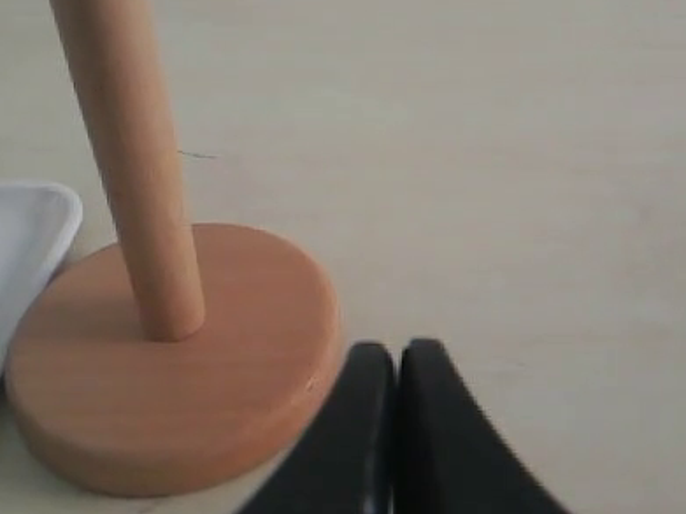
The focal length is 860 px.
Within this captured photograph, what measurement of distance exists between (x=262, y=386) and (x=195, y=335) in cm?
3.8

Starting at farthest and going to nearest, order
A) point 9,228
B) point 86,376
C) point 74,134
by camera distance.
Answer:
1. point 74,134
2. point 9,228
3. point 86,376

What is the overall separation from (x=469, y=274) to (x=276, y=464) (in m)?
0.12

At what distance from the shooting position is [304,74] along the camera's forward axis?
0.54 metres

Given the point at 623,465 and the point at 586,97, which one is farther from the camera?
the point at 586,97

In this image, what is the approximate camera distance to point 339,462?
8.7cm

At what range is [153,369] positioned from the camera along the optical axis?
32.5cm

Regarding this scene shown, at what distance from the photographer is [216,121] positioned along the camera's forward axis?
498 mm

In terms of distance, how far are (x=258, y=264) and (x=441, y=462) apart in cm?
28.3

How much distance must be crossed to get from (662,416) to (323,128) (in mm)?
248

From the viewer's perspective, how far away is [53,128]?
503 mm

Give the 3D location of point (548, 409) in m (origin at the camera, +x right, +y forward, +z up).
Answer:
(0.076, 0.325, -0.057)

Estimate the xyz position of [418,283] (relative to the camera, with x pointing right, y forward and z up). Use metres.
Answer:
(0.033, 0.382, -0.012)

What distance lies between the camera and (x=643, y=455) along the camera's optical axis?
0.31 m

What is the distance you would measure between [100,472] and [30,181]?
0.20 metres

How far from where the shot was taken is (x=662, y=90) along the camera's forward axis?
0.50 metres

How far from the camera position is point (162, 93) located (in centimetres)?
26.5

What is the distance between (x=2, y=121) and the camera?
51.1 centimetres

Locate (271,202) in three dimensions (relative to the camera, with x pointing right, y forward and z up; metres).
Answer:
(-0.036, 0.435, 0.027)

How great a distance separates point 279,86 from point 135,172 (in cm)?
26.4

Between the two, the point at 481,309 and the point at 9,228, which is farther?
the point at 9,228

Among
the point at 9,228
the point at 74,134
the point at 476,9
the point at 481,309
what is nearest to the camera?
the point at 481,309
